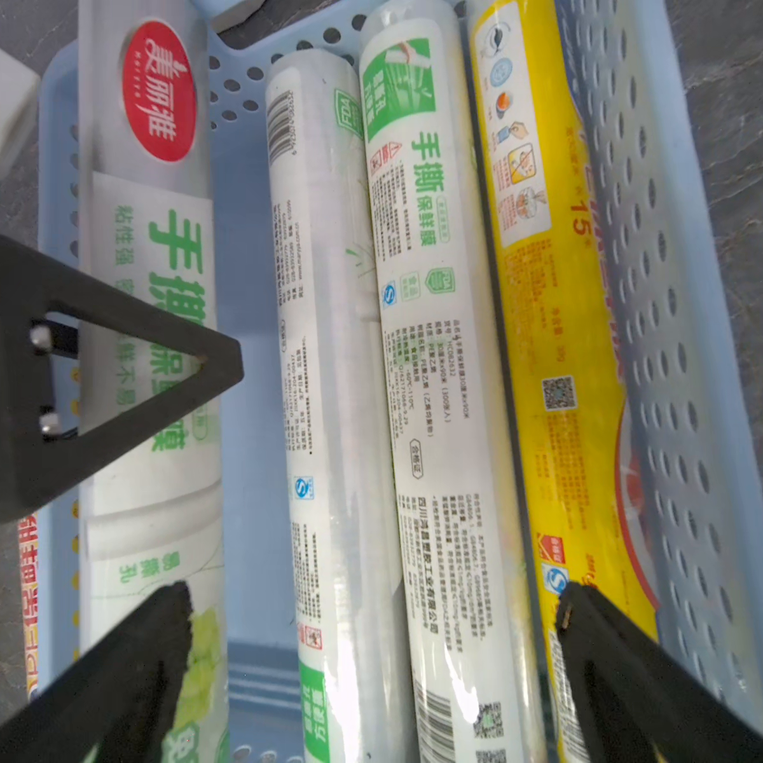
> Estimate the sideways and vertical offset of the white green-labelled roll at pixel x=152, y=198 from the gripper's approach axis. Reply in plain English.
The gripper should go 3.0 inches left and 2.8 inches up.
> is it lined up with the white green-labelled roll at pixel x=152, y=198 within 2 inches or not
no
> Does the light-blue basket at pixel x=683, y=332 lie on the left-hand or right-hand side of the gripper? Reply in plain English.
Easy: right.
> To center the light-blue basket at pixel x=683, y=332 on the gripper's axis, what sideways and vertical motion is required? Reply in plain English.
To center the light-blue basket at pixel x=683, y=332 on the tool axis, the gripper moves 3.1 inches right and 1.9 inches up.
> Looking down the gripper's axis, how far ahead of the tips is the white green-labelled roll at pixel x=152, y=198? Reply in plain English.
3.7 inches in the pointing direction.
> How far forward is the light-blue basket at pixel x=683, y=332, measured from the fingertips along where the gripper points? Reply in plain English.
Approx. 1.6 inches.
